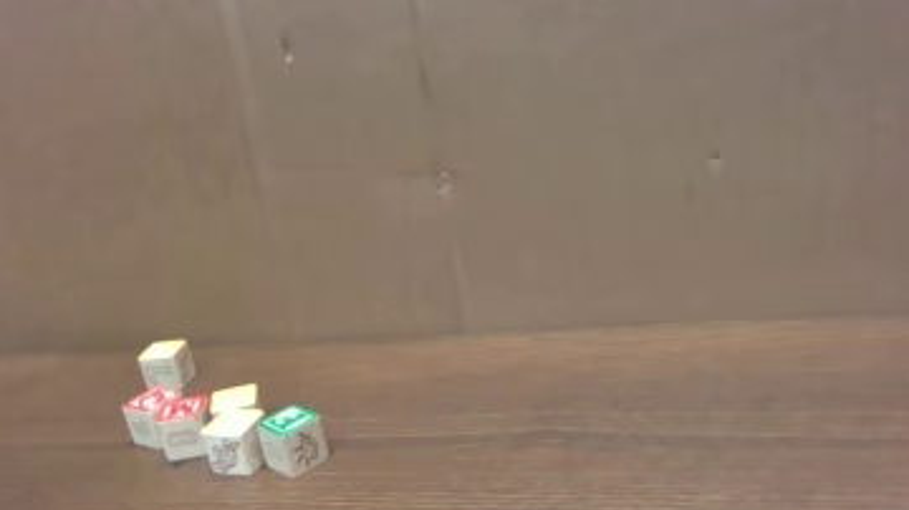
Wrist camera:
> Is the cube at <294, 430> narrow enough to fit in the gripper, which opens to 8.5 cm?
yes
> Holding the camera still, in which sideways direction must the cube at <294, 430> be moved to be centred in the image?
right
